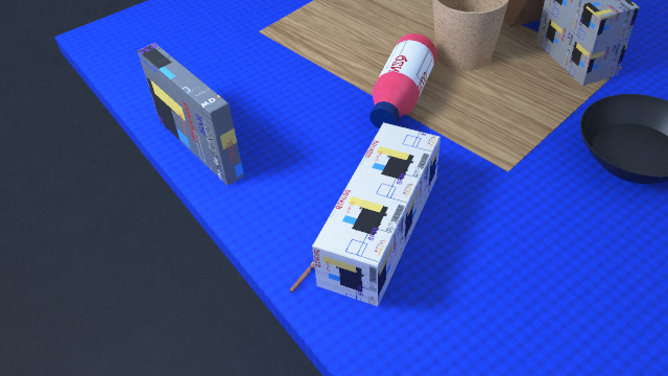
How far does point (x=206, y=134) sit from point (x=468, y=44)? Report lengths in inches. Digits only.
13.0
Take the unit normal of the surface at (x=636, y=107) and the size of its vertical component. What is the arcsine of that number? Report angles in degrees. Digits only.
32
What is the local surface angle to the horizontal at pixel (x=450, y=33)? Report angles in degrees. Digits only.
83
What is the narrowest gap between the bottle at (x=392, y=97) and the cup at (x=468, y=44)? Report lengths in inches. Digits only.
0.6
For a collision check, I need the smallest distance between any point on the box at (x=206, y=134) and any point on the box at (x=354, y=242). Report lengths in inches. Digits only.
5.2
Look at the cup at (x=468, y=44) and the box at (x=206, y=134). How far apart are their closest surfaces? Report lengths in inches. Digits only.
11.3
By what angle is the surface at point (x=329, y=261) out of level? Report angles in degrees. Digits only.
90
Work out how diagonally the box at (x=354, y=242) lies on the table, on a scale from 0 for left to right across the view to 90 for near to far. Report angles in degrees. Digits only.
66
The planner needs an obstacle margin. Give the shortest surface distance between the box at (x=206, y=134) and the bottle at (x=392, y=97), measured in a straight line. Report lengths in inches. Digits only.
5.9
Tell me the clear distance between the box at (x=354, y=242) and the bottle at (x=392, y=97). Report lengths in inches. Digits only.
1.6
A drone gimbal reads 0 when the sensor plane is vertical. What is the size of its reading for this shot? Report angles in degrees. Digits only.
47
